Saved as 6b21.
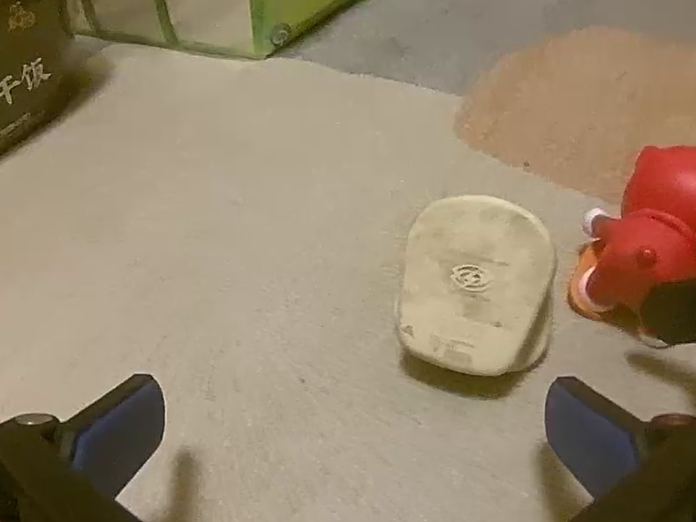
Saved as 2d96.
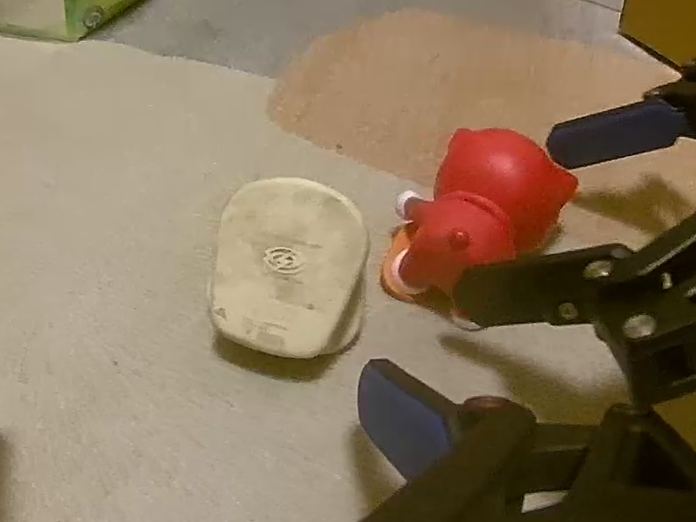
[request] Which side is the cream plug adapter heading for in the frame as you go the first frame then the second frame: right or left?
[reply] left
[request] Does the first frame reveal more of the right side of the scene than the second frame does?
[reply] no
